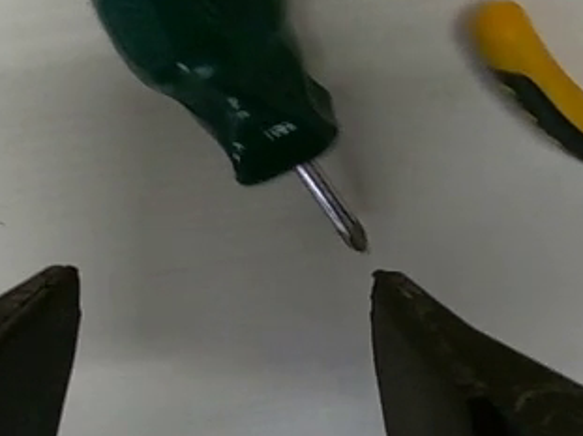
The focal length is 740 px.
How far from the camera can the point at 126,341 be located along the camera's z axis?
0.209 m

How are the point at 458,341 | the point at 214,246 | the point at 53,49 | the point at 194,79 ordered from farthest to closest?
1. the point at 214,246
2. the point at 53,49
3. the point at 194,79
4. the point at 458,341

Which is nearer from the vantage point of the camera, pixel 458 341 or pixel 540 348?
pixel 458 341

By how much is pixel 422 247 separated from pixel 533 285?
0.112ft

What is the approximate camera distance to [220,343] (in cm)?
21.1

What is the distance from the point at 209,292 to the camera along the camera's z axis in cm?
20.0

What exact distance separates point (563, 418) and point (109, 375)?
0.164 meters

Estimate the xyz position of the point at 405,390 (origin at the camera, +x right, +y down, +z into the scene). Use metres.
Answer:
(0.018, 0.027, 0.118)

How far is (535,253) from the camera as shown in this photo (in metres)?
0.196

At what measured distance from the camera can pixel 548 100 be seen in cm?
15.6

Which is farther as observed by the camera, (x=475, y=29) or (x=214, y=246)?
(x=214, y=246)

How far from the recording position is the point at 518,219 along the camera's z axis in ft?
0.624

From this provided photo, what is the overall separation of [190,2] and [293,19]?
0.115 feet

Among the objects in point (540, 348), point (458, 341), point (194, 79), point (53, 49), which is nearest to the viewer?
point (458, 341)

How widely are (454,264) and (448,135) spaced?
3.9 cm

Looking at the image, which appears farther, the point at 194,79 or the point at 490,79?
the point at 490,79

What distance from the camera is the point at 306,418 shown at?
230 millimetres

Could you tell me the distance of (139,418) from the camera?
22.8cm

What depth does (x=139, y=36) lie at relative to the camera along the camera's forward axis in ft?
0.434

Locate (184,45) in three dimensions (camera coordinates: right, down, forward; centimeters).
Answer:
(-2.0, -3.1, 13.3)

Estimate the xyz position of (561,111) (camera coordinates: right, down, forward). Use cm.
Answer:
(5.7, -2.3, 15.8)

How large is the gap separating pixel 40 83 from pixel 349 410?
133mm

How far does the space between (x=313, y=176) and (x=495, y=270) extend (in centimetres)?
5.9
